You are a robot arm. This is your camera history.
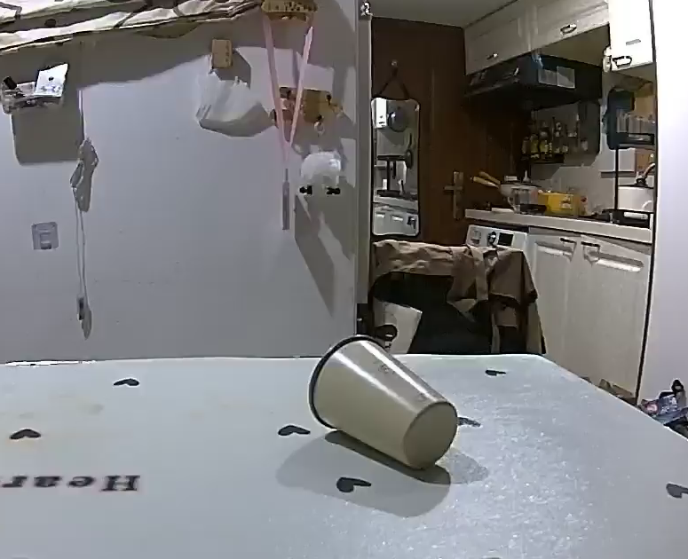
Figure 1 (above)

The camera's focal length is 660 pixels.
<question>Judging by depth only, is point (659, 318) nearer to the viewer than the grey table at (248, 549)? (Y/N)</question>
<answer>N.</answer>
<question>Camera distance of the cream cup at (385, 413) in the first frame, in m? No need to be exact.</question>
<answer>About 0.5m.</answer>
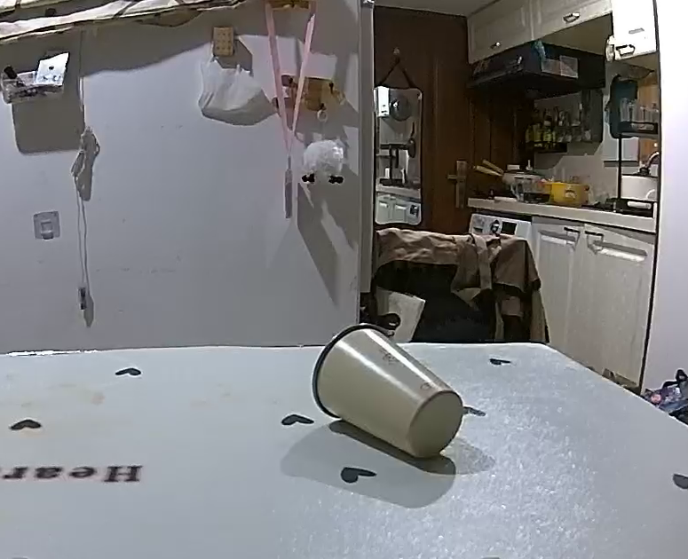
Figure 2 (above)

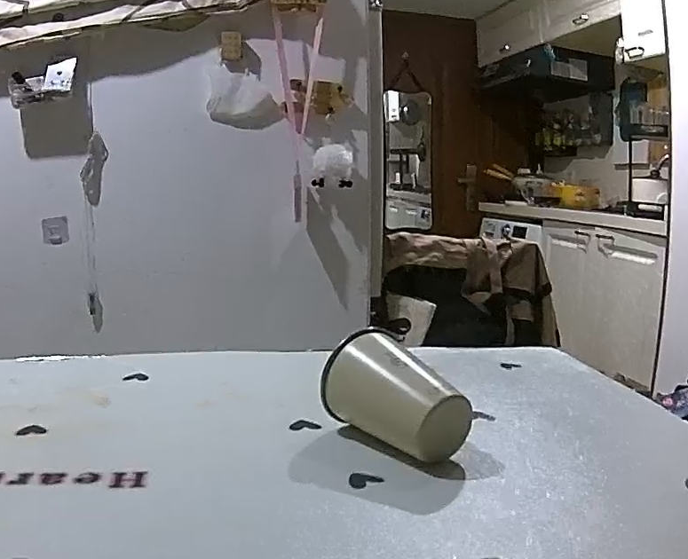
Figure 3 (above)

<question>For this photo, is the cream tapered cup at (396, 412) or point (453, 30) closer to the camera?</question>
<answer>The cream tapered cup at (396, 412).</answer>
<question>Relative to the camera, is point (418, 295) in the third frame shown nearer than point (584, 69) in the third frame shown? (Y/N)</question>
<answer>Y.</answer>
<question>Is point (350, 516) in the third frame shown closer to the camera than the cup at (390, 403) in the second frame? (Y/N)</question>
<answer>Y.</answer>
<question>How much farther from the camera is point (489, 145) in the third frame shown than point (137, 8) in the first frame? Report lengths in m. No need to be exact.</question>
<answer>2.4m.</answer>
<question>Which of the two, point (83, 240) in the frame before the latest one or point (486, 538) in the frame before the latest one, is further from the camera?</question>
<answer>Point (83, 240) in the frame before the latest one.</answer>
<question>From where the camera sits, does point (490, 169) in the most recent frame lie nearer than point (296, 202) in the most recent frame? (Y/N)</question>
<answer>N.</answer>
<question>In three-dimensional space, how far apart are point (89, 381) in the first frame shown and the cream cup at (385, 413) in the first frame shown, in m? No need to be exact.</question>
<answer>About 0.4m.</answer>
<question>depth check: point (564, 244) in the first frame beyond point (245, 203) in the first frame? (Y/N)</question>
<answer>Y.</answer>
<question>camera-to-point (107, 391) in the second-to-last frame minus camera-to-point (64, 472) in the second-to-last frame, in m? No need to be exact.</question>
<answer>About 0.2m.</answer>
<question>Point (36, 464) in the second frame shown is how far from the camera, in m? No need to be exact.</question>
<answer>About 0.4m.</answer>
